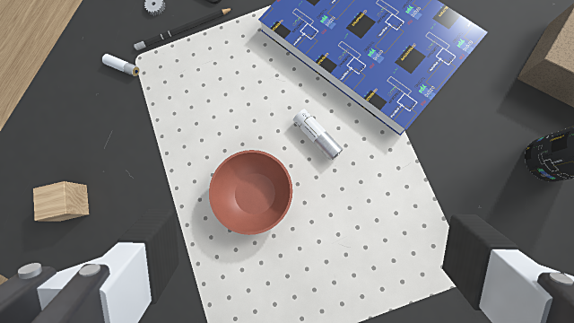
How far does the camera sit from the battery located at (317, 135) in m? Tell me briefly.
About 0.378m from the camera.
how far away is the block located at (60, 201) from the camera in this shot
In m, please. Tell me briefly.
0.369m or so.
Determine the distance from the bowl located at (250, 192) to the block located at (60, 201). In m, please. Tell me briefly.
Looks like 0.223m.
